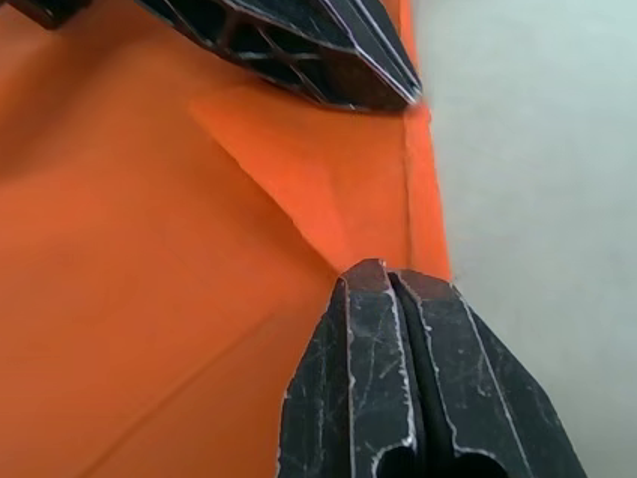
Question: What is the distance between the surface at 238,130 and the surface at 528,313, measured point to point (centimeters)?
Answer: 6.8 centimeters

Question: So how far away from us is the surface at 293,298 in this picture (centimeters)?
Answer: 10.7 centimeters

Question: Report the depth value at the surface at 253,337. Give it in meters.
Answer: 0.103 meters

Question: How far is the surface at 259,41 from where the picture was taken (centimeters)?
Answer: 11.1 centimeters

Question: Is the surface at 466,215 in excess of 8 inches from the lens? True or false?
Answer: False

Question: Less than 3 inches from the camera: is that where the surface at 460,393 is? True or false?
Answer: True

